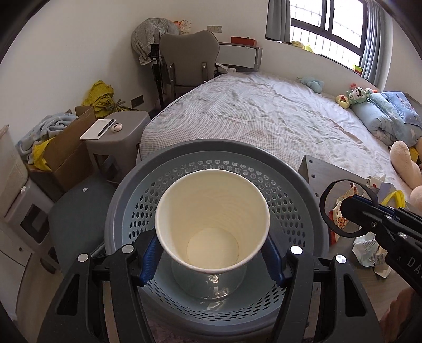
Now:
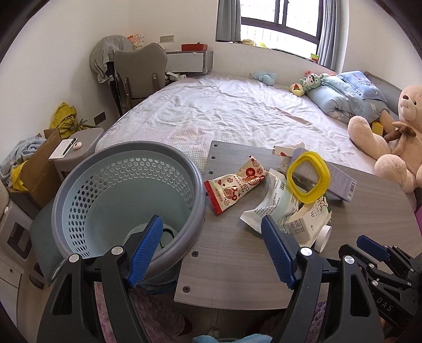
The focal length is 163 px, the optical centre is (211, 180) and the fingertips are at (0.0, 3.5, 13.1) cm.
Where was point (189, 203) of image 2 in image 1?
[287, 224]
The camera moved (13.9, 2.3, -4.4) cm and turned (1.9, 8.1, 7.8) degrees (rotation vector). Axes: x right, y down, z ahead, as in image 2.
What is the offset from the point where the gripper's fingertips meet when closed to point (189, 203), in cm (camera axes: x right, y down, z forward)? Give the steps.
Same point in image 1: (287, 224)
Lens distortion: too large to triangulate
Estimated depth ≈ 29.2 cm
Right of the camera = (x - centre x) × depth / focal length = (189 - 211) × 29.2 / 163 = -3.9 cm
Down from the camera = (y - centre y) × depth / focal length = (203 - 180) × 29.2 / 163 = 4.1 cm
From the fingertips = (right, down, depth) - fingertips = (-3.9, 4.1, 29.2) - (0.0, 3.5, 13.1) = (-3.9, 0.6, 16.1) cm
Between the fingers? no
